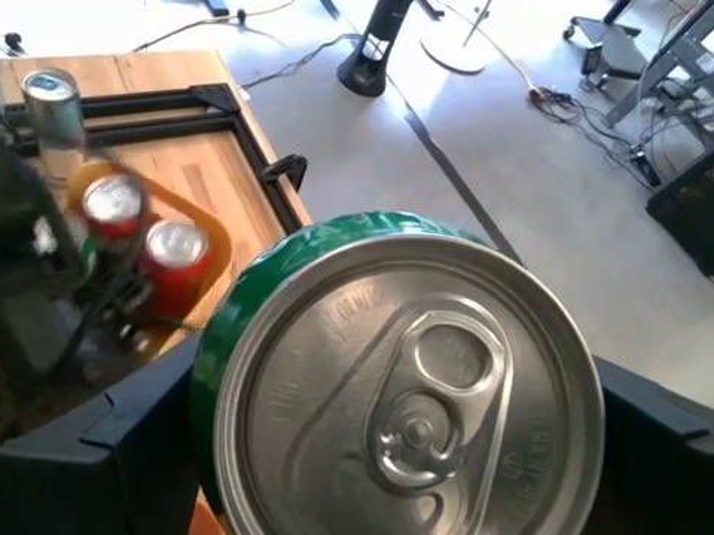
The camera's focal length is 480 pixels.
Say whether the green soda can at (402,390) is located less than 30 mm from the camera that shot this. nope
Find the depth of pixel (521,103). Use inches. 107.8 in
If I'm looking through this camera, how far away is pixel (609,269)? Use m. 2.209 m
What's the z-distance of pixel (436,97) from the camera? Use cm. 252.0 cm
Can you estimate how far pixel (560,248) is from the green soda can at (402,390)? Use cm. 228.1 cm
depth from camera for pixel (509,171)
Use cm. 236.3 cm
